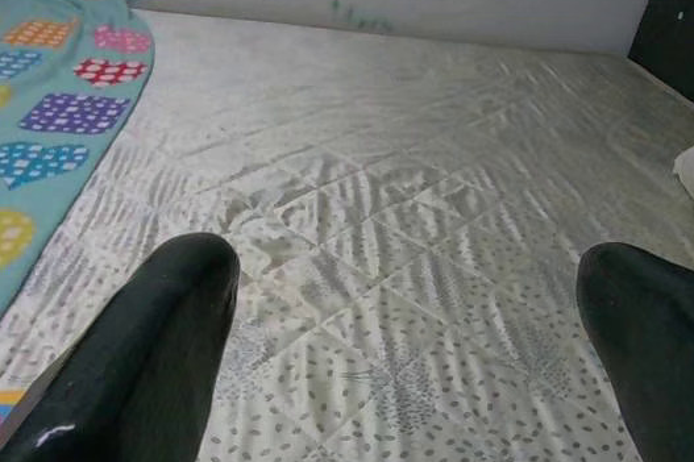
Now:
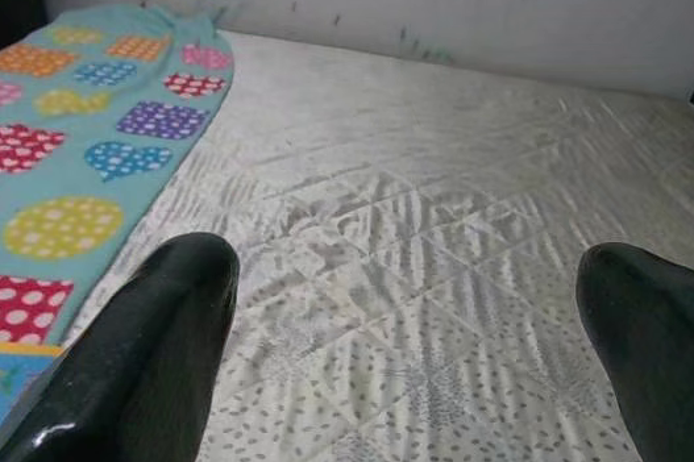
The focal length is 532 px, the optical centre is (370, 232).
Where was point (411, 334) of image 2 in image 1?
[371, 330]
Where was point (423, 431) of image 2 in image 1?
[393, 437]
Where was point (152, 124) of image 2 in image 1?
[63, 118]
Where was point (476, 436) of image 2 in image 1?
[450, 436]
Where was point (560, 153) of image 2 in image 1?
[507, 119]
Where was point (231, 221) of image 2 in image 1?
[162, 222]
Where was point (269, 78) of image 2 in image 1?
[194, 59]
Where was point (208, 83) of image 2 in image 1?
[126, 68]
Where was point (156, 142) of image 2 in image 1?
[69, 139]
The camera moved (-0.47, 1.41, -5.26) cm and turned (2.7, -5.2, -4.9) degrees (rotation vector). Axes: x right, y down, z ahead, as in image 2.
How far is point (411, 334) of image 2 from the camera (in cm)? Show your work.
Match in image 1: (371, 330)
Lens distortion: small
With the camera's turn undone = (371, 330) rotated by (-2.7, 5.2, 4.9) degrees = (410, 358)
Shift in y = 358 - 334 = 24 px
Pixels from centre = 358 - 232 = 126 px
Depth = (focal length · move down - pixels from centre · move ahead) / shift = (532 · 1.41 - 126 · (-5.26)) / 24 = (750.12 - (-662.76)) / 24 = 1412.88 / 24 = 58.9 cm
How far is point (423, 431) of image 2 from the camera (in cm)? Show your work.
Match in image 1: (393, 437)
Lens distortion: small
With the camera's turn undone = (393, 437) rotated by (-2.7, 5.2, 4.9) degrees = (423, 471)
Shift in y = 471 - 431 = 40 px
Pixels from centre = 471 - 232 = 239 px
Depth = (focal length · move down - pixels from centre · move ahead) / shift = (532 · 1.41 - 239 · (-5.26)) / 40 = (750.12 - (-1257.14)) / 40 = 2007.26 / 40 = 50.2 cm
